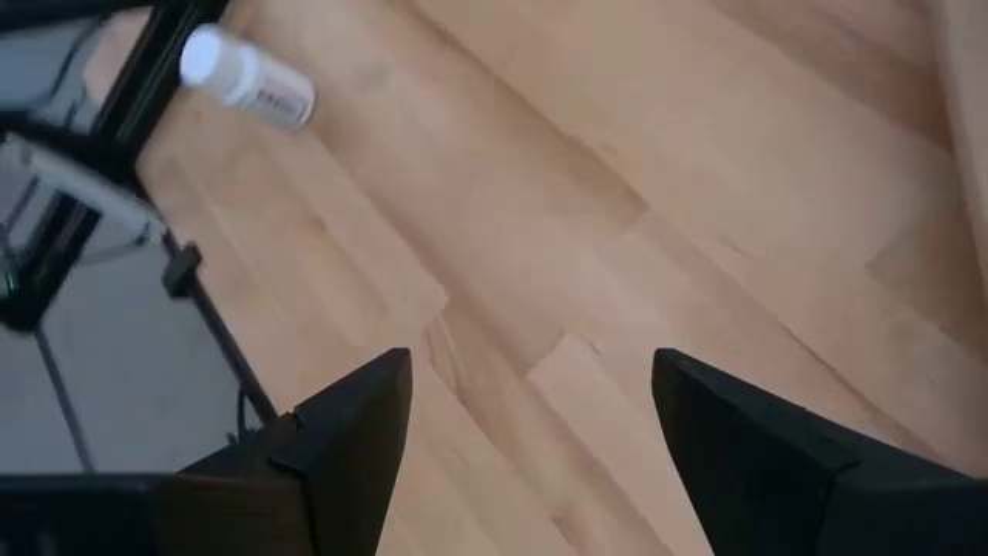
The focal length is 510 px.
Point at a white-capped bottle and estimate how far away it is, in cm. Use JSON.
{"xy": [224, 67], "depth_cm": 37.2}
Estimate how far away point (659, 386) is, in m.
0.10
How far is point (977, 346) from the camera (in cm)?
23.6
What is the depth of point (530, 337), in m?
0.34
